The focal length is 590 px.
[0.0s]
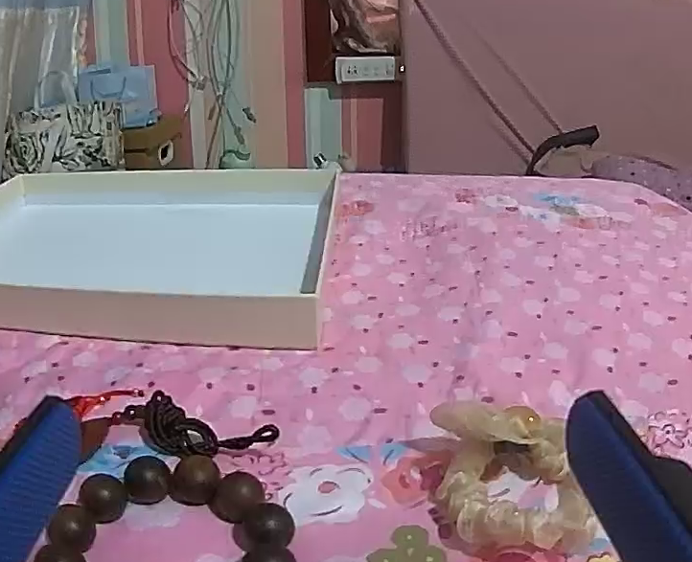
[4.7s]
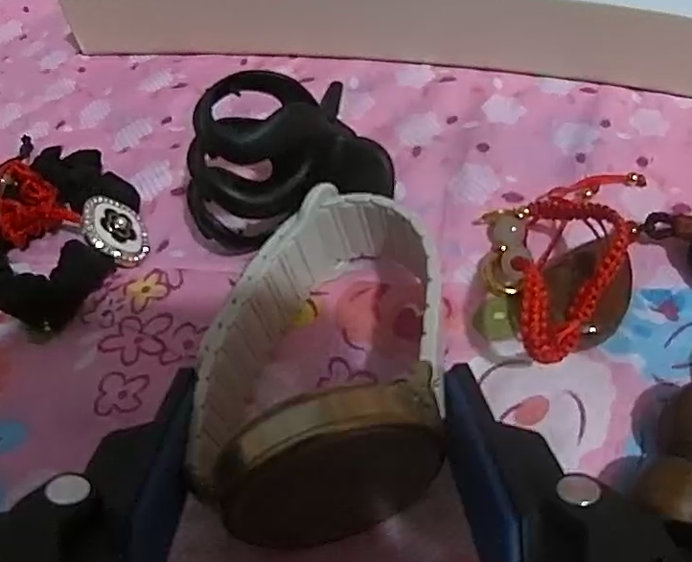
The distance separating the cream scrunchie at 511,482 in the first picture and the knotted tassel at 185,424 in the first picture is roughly one hundred thirty-eight millimetres.
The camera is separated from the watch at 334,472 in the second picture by ninety-five millimetres.
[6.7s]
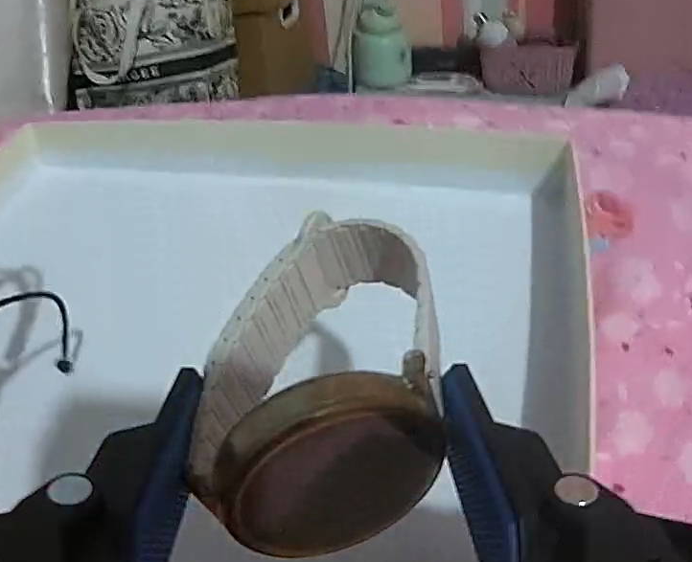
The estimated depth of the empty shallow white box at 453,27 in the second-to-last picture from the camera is one hundred ninety millimetres.
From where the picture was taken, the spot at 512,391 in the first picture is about two hundred eighty millimetres away.
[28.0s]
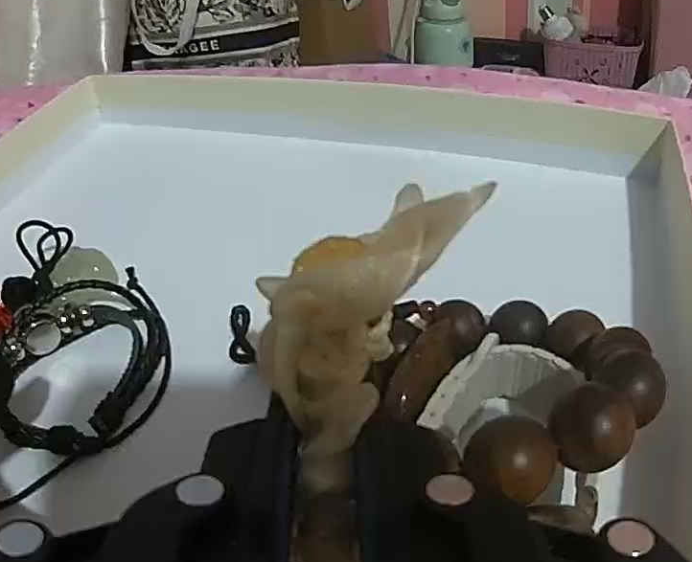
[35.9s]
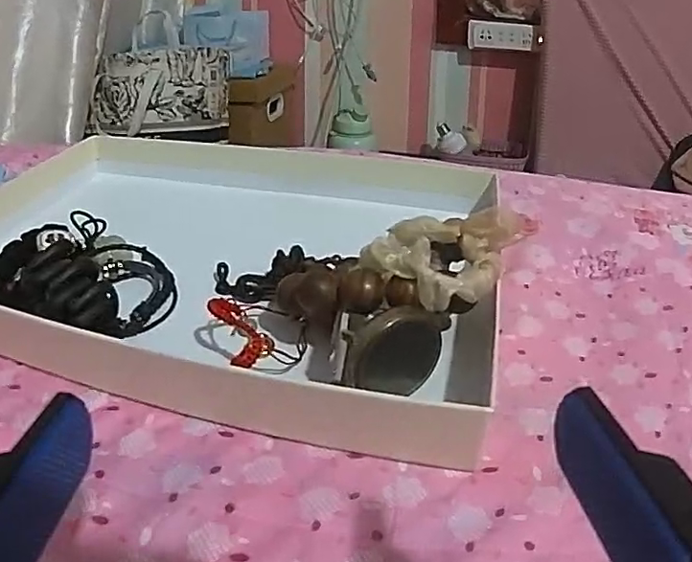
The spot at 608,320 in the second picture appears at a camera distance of one hundred twenty-eight millimetres.
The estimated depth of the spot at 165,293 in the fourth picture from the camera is two hundred twenty-four millimetres.
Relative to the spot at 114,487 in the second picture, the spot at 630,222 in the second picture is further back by sixty-nine millimetres.
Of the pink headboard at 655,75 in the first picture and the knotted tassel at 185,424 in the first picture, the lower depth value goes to the knotted tassel.
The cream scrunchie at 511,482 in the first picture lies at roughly two hundred twenty-three millimetres from the camera.
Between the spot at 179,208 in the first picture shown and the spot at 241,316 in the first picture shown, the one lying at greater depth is the spot at 179,208 in the first picture shown.
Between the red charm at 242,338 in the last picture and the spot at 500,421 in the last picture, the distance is one hundred twenty-eight millimetres.
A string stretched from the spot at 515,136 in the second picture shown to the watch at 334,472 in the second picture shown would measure one hundred twenty-five millimetres.
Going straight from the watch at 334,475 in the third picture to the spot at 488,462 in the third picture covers twenty-seven millimetres.
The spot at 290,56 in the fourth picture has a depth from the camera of eight hundred fifty-six millimetres.
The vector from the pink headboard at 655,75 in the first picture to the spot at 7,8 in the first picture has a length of one thousand four hundred forty-one millimetres.
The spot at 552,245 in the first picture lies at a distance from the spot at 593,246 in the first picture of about thirty-six millimetres.
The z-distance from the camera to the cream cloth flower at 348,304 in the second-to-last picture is one hundred two millimetres.
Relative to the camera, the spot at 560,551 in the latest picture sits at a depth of one hundred seventy-eight millimetres.
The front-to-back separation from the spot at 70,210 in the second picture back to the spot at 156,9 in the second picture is forty-eight millimetres.
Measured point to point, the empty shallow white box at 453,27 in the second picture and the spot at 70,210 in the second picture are one hundred forty-two millimetres apart.
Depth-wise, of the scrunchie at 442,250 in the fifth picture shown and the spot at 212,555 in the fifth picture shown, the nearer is the spot at 212,555 in the fifth picture shown.
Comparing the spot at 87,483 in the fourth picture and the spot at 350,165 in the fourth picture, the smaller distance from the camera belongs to the spot at 87,483 in the fourth picture.
